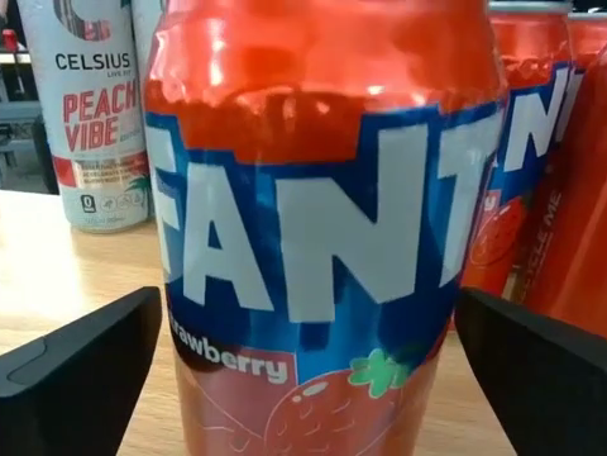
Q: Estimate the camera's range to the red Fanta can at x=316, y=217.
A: 6.1 cm
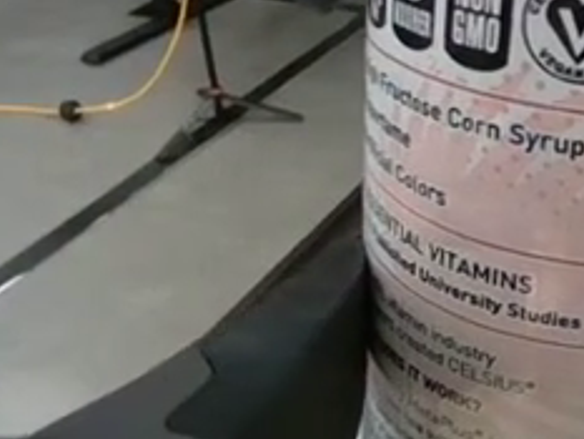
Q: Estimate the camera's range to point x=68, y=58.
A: 290.8 cm
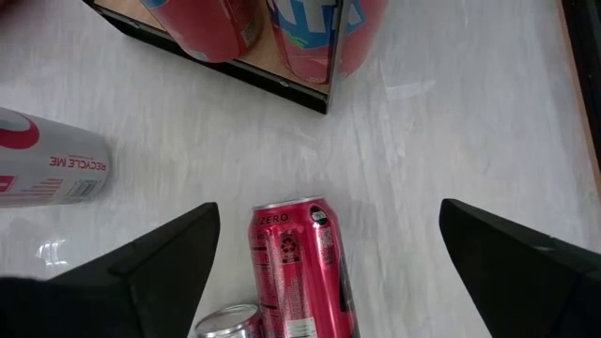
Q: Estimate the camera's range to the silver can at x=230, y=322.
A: 20.7 cm
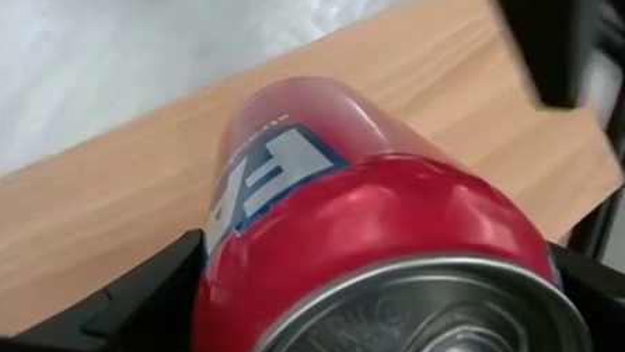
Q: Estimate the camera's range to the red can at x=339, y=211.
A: 6.4 cm
